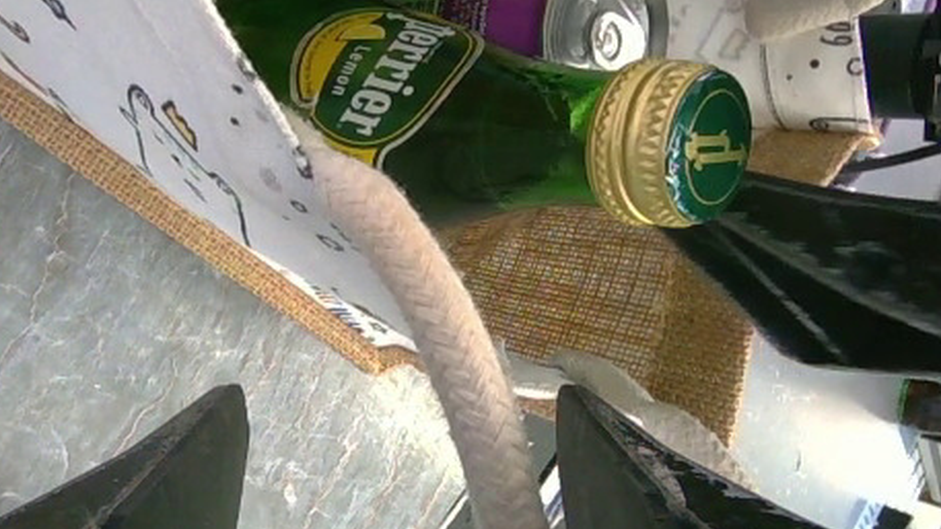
finger-to-canvas bag located at 89,38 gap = 8.7 cm
